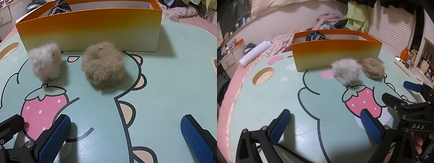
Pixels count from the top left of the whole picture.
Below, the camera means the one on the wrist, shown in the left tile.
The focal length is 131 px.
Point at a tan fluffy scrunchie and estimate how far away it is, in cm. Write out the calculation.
Position in the image: (103, 67)
Edges: (83, 71), (123, 57)
Apparent size = √((123 - 83)² + (71 - 57)²) = 42 px
Real size ≈ 4.5 cm
Depth = focal length · real size / apparent size = 131 · 4.5 / 42 = 14.0 cm
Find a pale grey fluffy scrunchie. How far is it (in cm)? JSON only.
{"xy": [46, 61], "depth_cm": 12.5}
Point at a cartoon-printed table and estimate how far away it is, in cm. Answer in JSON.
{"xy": [179, 74], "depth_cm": 16.1}
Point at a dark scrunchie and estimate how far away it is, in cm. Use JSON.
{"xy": [61, 7], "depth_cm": 19.1}
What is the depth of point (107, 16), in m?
0.15
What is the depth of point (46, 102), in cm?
12.9
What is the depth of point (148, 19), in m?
0.15
